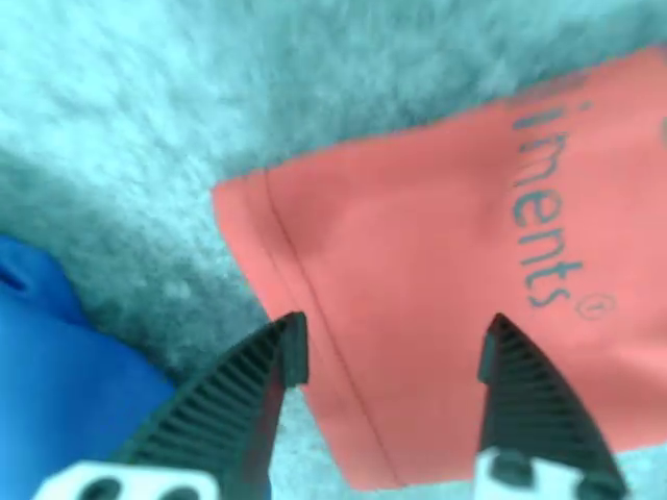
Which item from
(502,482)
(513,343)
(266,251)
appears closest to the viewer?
(502,482)

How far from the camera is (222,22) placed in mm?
114

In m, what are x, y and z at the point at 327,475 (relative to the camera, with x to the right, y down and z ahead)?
(-0.002, 0.097, 0.203)

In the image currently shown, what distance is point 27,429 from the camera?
106 millimetres

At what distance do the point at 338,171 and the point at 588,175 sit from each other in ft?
0.224

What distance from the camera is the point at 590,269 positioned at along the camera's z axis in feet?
0.476

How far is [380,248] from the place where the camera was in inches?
5.37

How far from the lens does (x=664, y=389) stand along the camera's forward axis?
0.158 m

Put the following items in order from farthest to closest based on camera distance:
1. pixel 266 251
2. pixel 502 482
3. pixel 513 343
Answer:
pixel 266 251 > pixel 513 343 > pixel 502 482

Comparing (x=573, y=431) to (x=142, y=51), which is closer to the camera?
(x=573, y=431)

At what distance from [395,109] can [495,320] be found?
0.199 feet

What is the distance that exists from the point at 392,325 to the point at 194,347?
70 mm

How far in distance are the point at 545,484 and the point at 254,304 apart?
103 millimetres

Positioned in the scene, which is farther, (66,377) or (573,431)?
(66,377)

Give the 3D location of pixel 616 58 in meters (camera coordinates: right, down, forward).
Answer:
(0.071, -0.048, 0.118)

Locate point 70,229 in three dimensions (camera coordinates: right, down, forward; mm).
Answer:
(-78, -6, 141)

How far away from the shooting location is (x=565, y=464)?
0.257 ft

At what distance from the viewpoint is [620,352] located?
161 mm

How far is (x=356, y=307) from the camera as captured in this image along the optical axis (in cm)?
14.6

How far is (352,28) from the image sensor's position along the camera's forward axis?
0.379 feet

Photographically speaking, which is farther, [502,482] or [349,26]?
[349,26]

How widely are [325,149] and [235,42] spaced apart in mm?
35
